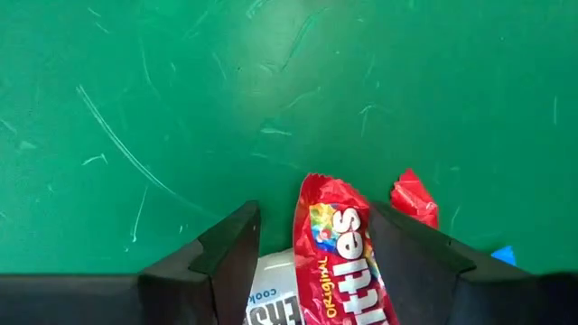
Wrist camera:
Where along the depth axis is point (x=112, y=208), counting from the camera? No need to be exact.
Answer:
That's 0.10 metres.
Where along the depth axis is point (x=470, y=269), counting from the camera? No need to be exact.
Answer:
That's 0.06 metres.
Where along the depth axis is point (x=190, y=112), counting from the camera? No need to be exact.
Answer:
That's 0.10 metres.
Where along the depth axis is point (x=61, y=121), counting from the camera? No need to be exact.
Answer:
That's 0.10 metres.
Where along the depth axis is point (x=387, y=301), counting from the camera? No need to be exact.
Answer:
That's 0.10 metres.
